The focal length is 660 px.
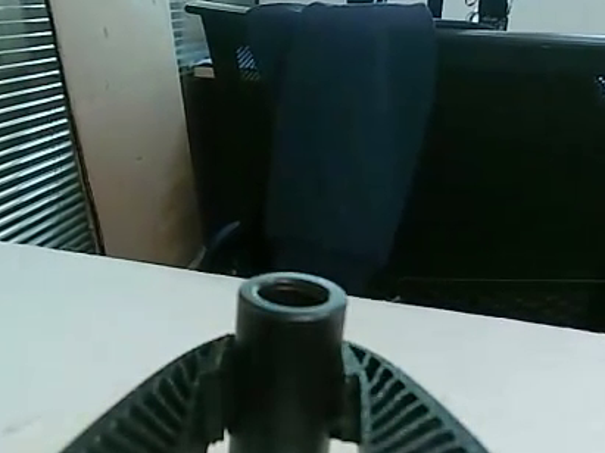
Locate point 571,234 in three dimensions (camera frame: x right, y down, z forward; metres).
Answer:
(0.309, 0.009, 0.757)

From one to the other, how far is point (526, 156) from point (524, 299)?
0.20 m

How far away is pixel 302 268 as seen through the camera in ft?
2.43

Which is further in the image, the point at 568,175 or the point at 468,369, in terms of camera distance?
the point at 568,175

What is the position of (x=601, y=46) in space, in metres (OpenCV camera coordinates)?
(0.279, -0.168, 0.623)

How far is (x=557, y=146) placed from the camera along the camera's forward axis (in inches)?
27.25

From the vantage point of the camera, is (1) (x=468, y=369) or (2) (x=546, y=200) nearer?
(1) (x=468, y=369)

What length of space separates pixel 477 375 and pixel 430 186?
376 mm

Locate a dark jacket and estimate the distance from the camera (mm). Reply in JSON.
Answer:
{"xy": [345, 131], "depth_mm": 666}

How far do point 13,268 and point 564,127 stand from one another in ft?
1.74

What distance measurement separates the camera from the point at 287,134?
689 mm

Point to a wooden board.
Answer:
[125,100]

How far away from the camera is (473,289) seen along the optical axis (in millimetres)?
800

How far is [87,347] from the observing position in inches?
15.49

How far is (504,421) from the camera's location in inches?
13.36

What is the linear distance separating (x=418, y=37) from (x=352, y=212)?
0.19m

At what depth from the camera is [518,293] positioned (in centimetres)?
80.3

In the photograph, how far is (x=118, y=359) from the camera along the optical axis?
0.38 meters

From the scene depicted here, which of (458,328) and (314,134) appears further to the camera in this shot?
(314,134)
